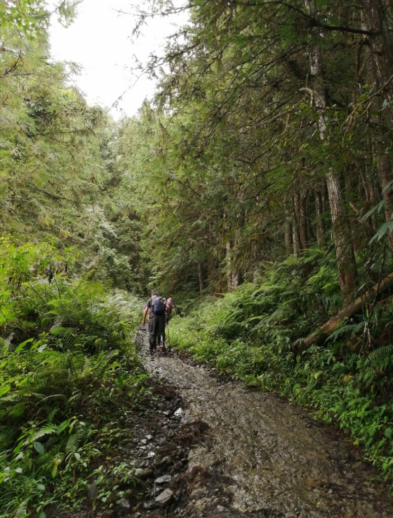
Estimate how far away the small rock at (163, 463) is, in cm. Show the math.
Edges: (156, 468), (171, 457)
Physical size ≈ 24.5 cm
Size in pixels = sqrt((171 - 156)^2 + (468 - 457)^2) = 19 px
Focal length ≈ 300 px
Depth = focal length * physical size / size in pixels = 300 * 24.5 / 19 = 386.8 cm
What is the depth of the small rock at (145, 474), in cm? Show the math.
Edges: (134, 474), (153, 472)
Physical size ≈ 23.6 cm
Size in pixels = sqrt((153 - 134)^2 + (474 - 472)^2) = 19 px
Depth = focal length * physical size / size in pixels = 300 * 23.6 / 19 = 372.6 cm
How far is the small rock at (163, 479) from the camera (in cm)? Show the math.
Edges: (154, 482), (171, 476)
Physical size ≈ 22.3 cm
Size in pixels = sqrt((171 - 154)^2 + (482 - 476)^2) = 18 px
Depth = focal length * physical size / size in pixels = 300 * 22.3 / 18 = 371.7 cm
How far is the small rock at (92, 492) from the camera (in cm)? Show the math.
Edges: (91, 482), (93, 500)
Physical size ≈ 20.6 cm
Size in pixels = sqrt((93 - 91)^2 + (500 - 482)^2) = 18 px
Depth = focal length * physical size / size in pixels = 300 * 20.6 / 18 = 343.3 cm
